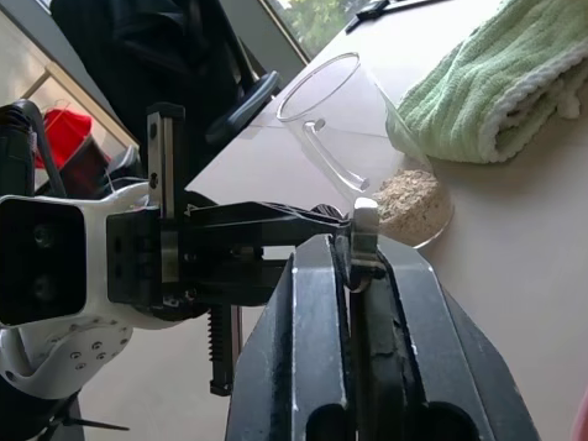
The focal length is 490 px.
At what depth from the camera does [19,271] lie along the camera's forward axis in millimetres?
153

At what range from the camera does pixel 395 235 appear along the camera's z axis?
0.317 meters

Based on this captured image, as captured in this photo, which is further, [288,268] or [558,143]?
[558,143]

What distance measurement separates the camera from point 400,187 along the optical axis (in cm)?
32.6

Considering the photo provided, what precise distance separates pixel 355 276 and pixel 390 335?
0.014 m

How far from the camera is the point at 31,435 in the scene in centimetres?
28.3

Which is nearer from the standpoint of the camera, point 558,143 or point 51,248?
point 51,248

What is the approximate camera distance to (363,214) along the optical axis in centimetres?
8.5

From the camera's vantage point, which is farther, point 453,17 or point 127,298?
point 453,17

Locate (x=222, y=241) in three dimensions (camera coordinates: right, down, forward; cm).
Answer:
(-2.4, 0.7, 16.8)

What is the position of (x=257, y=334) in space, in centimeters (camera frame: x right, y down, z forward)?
(-0.5, 1.6, 6.9)

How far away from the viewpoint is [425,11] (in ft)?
2.064

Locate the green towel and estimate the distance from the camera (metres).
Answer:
[513,72], 0.316 metres

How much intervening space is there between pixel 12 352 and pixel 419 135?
29.6cm

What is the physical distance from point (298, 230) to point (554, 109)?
253 millimetres

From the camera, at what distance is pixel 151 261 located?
6.69 inches

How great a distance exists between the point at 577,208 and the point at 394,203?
104 millimetres

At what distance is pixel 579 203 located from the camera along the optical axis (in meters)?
0.275
